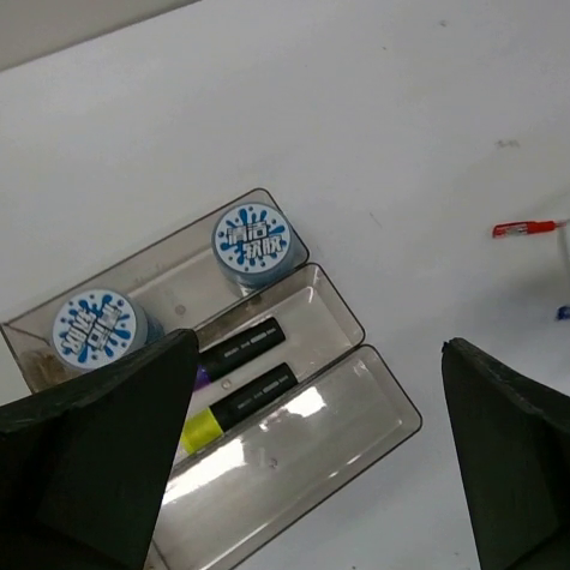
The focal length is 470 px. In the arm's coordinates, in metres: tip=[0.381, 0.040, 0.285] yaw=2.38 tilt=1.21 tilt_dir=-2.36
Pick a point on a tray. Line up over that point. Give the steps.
Tray: pixel (268, 473)
Spot straight below the gripper: (306, 411)
Error right in the image ≈ -0.032 m
Error up in the image ≈ -0.051 m
Image right, in the arm's axes = (cos(yaw), sin(yaw)) = (cos(2.38), sin(2.38)) = (-0.724, 0.690)
Image up, in the arm's axes = (-sin(yaw), cos(yaw)) = (-0.690, -0.724)
Move = error right · image right + error up · image up = -0.032 · (-0.724, 0.690) + (-0.051) · (-0.690, -0.724) = (0.058, 0.015) m
New position = tip + move = (0.381, 0.040) + (0.058, 0.015) = (0.439, 0.055) m
Length of the move = √(0.058² + 0.015²) = 0.060 m
Lined up to begin with (within 0.02 m)? 0.060 ≥ 0.02, so no
